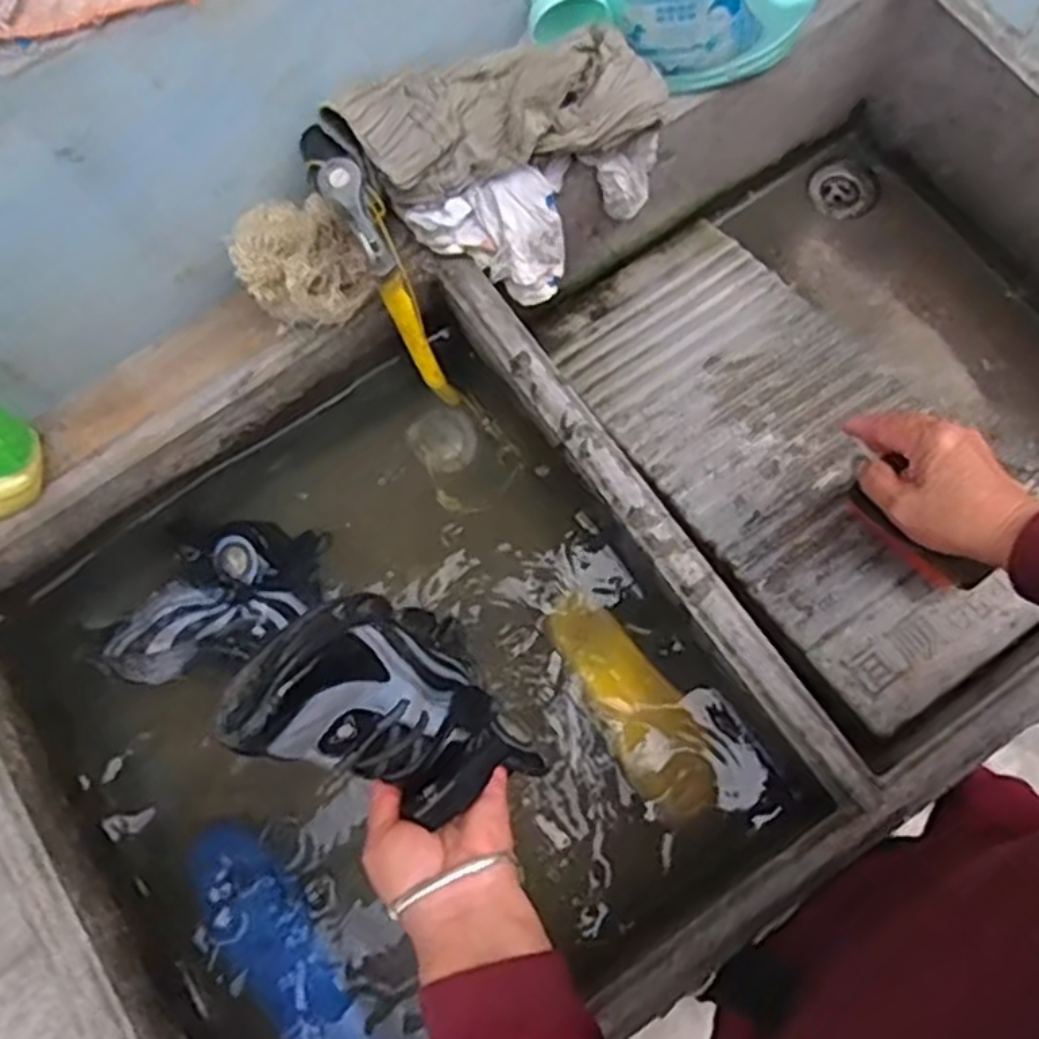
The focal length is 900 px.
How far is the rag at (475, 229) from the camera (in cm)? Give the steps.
Edge pixels: (415, 237), (556, 187)
Physical size ≈ 11.8 cm
Apparent size = √((556 - 415)² + (237 - 187)²) = 150 px
Depth = focal length × physical size / apparent size = 900 × 11.8 / 150 = 70.8 cm
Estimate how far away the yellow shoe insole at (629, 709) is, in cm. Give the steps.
Edge pixels: (576, 595), (699, 814)
Physical size ≈ 19.2 cm
Apparent size = √((699 - 576)² + (814 - 595)²) = 251 px
Depth = focal length × physical size / apparent size = 900 × 19.2 / 251 = 68.8 cm
